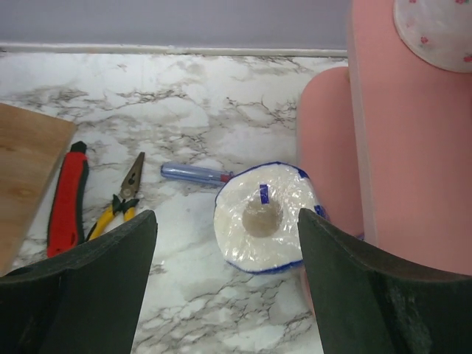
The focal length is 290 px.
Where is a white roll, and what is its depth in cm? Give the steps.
Position in the image: (259, 203)
Endpoints: (216, 236), (317, 202)
Apparent span = sqrt((317 - 216)^2 + (236 - 202)^2) = 107 px
Physical span: about 10.2 cm
Depth = focal length * physical span / apparent span = 290 * 10.2 / 107 = 27.6 cm
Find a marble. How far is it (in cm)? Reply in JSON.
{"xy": [217, 112], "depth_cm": 43.5}
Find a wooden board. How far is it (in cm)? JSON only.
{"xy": [35, 139], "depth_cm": 37.8}
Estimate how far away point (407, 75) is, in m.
0.245
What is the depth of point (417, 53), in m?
0.250
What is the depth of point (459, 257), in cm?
20.5
